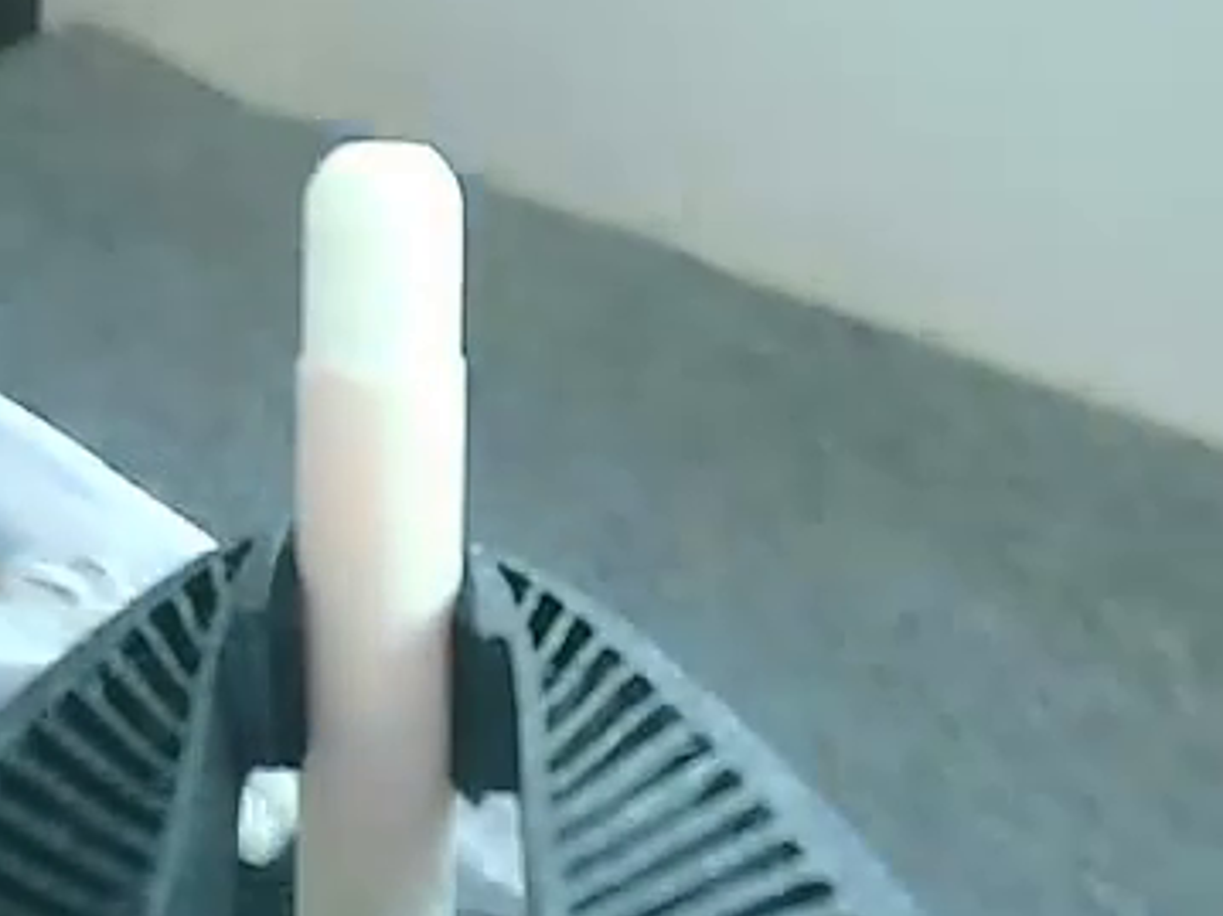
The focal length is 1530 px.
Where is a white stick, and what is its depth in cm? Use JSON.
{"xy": [379, 495], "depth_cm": 12.3}
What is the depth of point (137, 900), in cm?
9.0
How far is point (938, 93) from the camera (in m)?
0.49
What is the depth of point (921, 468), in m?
0.47
